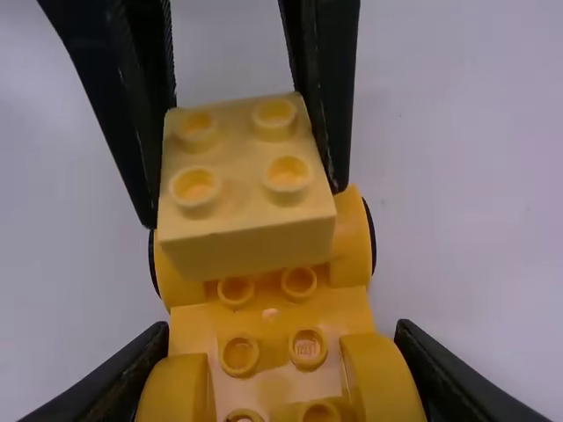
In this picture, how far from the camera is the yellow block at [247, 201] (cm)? ~6.6 cm
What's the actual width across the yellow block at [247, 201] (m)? ~0.033 m
